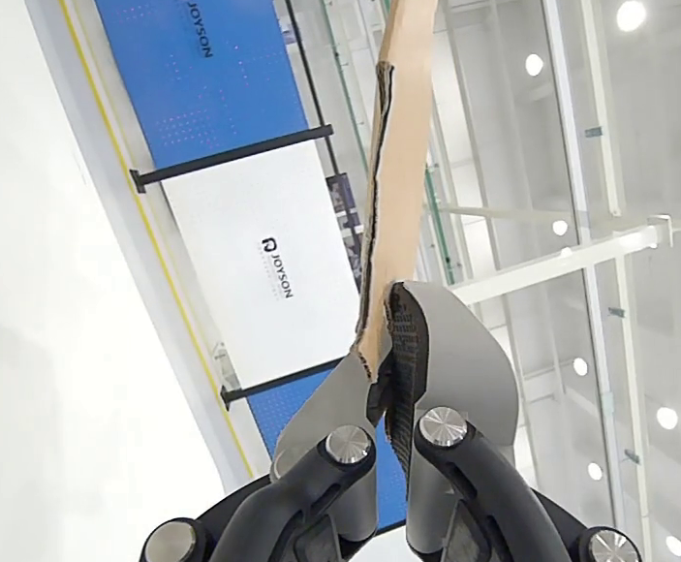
Q: closest to cam between pixel x=155, y=180 and pixel x=495, y=128?
A: pixel x=155, y=180
Q: I need the actual distance from pixel x=67, y=36 to pixel x=155, y=180, not the on-screen one. Report lengths in metres.
A: 0.82
Q: How far into the scene is pixel x=67, y=36, counting from the camera? Report lengths in metres.
A: 2.47
Q: Give me the depth of pixel x=589, y=186. Report lengths in metres.
A: 3.67
Q: What depth does the camera see pixel x=204, y=73 at? Report lengths in metres.
A: 2.85
Q: Who's closer to the camera, pixel x=6, y=373 or pixel x=167, y=127?
A: pixel x=6, y=373
